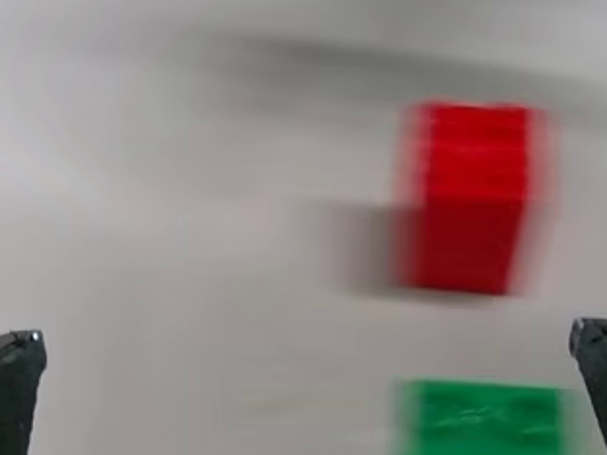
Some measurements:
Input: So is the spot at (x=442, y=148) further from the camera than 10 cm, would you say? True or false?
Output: True
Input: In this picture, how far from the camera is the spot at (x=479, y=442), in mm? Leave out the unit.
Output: 150
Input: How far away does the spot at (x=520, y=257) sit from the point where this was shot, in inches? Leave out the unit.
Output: 8.3
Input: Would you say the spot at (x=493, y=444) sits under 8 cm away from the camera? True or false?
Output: False
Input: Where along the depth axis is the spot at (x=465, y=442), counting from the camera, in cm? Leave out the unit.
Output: 15.0
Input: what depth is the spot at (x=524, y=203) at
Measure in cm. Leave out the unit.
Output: 19.4
